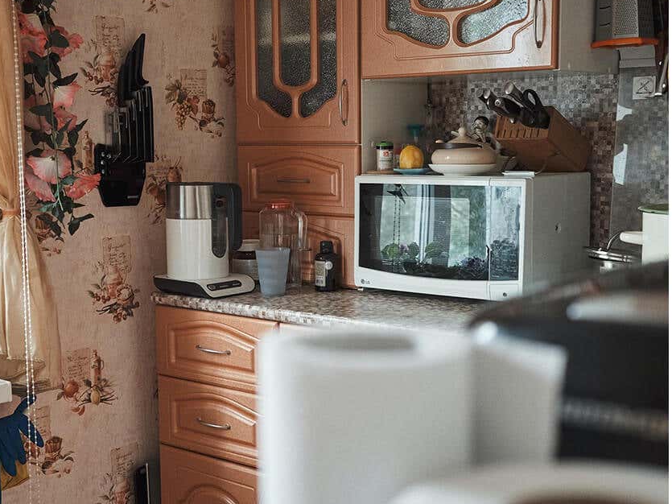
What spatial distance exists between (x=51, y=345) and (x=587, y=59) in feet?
4.88

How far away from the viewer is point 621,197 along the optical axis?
7.34 ft

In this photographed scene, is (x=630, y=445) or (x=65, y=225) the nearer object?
(x=630, y=445)

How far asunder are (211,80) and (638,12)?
1227 millimetres

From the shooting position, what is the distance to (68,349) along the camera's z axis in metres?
2.31

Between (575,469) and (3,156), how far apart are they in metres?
1.99

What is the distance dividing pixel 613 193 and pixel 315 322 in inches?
33.6

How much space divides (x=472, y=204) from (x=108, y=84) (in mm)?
1032

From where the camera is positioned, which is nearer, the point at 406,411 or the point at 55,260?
the point at 406,411

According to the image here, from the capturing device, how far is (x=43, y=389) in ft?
6.97

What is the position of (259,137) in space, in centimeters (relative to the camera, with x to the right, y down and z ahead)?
(-23, -34, 259)

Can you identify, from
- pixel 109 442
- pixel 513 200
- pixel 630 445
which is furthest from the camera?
pixel 109 442

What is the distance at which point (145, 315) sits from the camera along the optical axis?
2.51 m

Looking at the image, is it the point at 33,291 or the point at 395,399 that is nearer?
the point at 395,399

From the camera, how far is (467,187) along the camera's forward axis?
211 cm

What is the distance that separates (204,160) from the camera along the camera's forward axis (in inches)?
103

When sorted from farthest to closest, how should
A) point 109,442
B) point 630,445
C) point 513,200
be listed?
point 109,442, point 513,200, point 630,445

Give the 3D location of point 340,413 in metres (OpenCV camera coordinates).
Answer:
(0.00, 0.04, 0.23)

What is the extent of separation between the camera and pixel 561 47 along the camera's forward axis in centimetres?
201

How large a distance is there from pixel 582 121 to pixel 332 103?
26.4 inches

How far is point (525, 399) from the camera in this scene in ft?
0.72

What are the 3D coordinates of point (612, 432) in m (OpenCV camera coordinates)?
(0.07, 0.04, 0.21)

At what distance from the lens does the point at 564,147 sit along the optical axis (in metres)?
2.22
